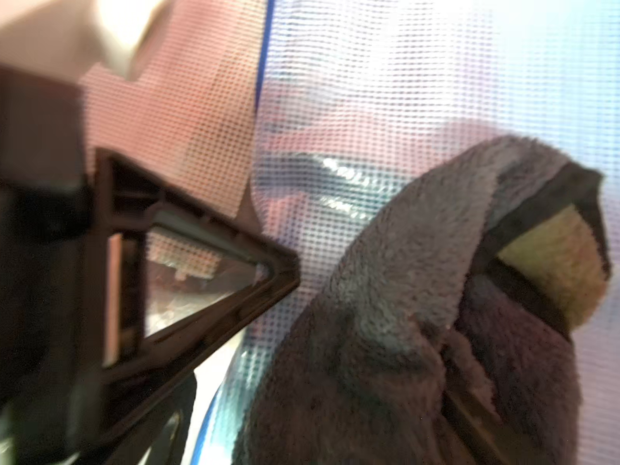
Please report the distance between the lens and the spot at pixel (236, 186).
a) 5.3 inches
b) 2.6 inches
a) 5.3 inches
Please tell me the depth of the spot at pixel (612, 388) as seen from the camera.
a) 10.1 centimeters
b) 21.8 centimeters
a) 10.1 centimeters
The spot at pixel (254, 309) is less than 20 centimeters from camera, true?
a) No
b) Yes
b) Yes
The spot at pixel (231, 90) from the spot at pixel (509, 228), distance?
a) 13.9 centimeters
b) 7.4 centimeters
a) 13.9 centimeters
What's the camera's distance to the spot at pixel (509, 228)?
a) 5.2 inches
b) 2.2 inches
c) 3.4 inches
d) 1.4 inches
c) 3.4 inches
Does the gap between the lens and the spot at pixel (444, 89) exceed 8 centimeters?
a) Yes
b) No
a) Yes
